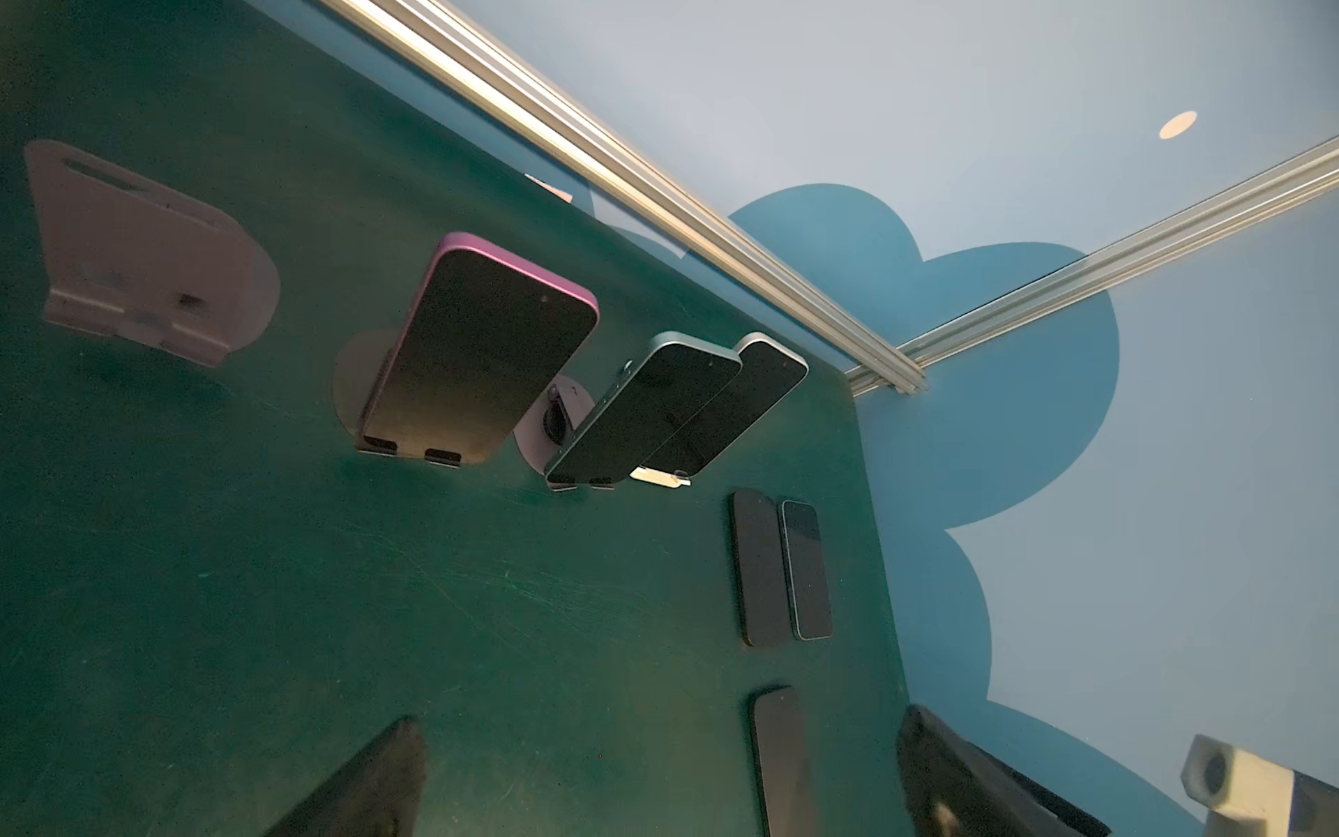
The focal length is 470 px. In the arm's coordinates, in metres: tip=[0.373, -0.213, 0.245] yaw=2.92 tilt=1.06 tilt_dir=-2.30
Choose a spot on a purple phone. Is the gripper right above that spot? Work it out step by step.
Purple phone: pixel (478, 354)
Spot straight below the gripper: (373, 706)
Offset right in the image ≈ -0.012 m, after correcting for the viewing angle (in raw pixels, the point is right of the landing spot)
Offset up in the image ≈ 0.139 m
Image right, in the arm's axes = (cos(yaw), sin(yaw)) = (cos(2.92), sin(2.92)) = (-0.976, 0.220)
Image up, in the arm's axes = (-sin(yaw), cos(yaw)) = (-0.220, -0.976)
Move = offset right × image right + offset up × image up = -0.012 × (-0.976, 0.220) + 0.139 × (-0.220, -0.976) = (-0.019, -0.138) m
New position = tip + move = (0.373, -0.213) + (-0.019, -0.138) = (0.354, -0.351) m
Distance to move = √((-0.019)² + (-0.138)²) = 0.139 m
Lined up (within 0.02 m)? 0.139 ≥ 0.02, so no
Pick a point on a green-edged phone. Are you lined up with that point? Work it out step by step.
Green-edged phone: pixel (646, 405)
Spot straight below the gripper: (373, 706)
Offset right in the image ≈ 0.089 m
Offset up in the image ≈ 0.151 m
Image right, in the arm's axes = (cos(yaw), sin(yaw)) = (cos(2.92), sin(2.92)) = (-0.976, 0.220)
Image up, in the arm's axes = (-sin(yaw), cos(yaw)) = (-0.220, -0.976)
Move = offset right × image right + offset up × image up = 0.089 × (-0.976, 0.220) + 0.151 × (-0.220, -0.976) = (-0.120, -0.128) m
New position = tip + move = (0.373, -0.213) + (-0.120, -0.128) = (0.253, -0.341) m
Distance to move = √((-0.120)² + (-0.128)²) = 0.175 m
Lined up (within 0.02 m)? 0.175 ≥ 0.02, so no
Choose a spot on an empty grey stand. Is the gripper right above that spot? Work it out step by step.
Empty grey stand: pixel (145, 253)
Spot straight below the gripper: (373, 706)
Offset right in the image ≈ -0.129 m
Offset up in the image ≈ 0.160 m
Image right, in the arm's axes = (cos(yaw), sin(yaw)) = (cos(2.92), sin(2.92)) = (-0.976, 0.220)
Image up, in the arm's axes = (-sin(yaw), cos(yaw)) = (-0.220, -0.976)
Move = offset right × image right + offset up × image up = -0.129 × (-0.976, 0.220) + 0.160 × (-0.220, -0.976) = (0.091, -0.185) m
New position = tip + move = (0.373, -0.213) + (0.091, -0.185) = (0.464, -0.398) m
Distance to move = √(0.091² + (-0.185)²) = 0.206 m
Lined up (within 0.02 m)? 0.206 ≥ 0.02, so no
